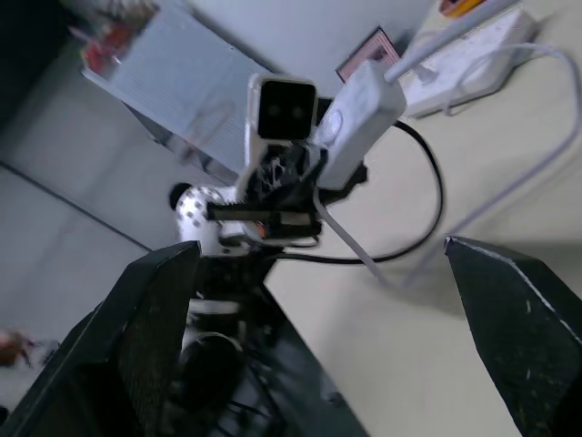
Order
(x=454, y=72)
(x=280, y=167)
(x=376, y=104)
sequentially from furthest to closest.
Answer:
1. (x=454, y=72)
2. (x=280, y=167)
3. (x=376, y=104)

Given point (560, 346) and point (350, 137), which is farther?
point (350, 137)

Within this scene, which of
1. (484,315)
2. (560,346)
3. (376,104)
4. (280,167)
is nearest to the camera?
(560,346)

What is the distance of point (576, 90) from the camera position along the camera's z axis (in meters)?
0.27

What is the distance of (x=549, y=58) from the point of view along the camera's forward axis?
0.33 metres

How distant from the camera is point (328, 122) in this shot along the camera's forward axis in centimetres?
15.5

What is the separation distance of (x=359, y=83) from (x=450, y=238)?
0.07 metres

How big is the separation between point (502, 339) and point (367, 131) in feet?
0.28

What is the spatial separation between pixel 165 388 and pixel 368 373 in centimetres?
25.6

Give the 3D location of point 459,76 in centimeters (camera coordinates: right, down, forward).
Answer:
(19.7, -16.0, 40.3)

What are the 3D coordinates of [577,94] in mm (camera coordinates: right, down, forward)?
(218, -92, 265)

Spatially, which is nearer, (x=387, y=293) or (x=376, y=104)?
(x=376, y=104)

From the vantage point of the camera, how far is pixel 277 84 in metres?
0.24

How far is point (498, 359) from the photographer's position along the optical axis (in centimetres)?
7.7

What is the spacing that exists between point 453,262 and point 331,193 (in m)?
0.09

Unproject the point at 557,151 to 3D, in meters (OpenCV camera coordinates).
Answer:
(0.193, -0.047, 0.252)

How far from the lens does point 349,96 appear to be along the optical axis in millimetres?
143

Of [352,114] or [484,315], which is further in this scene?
[352,114]

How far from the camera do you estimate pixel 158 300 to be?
7.2cm

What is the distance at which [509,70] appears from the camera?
0.36m

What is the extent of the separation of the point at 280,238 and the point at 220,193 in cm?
12.0

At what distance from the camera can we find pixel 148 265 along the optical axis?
7.5cm

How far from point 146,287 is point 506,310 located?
2.87 inches
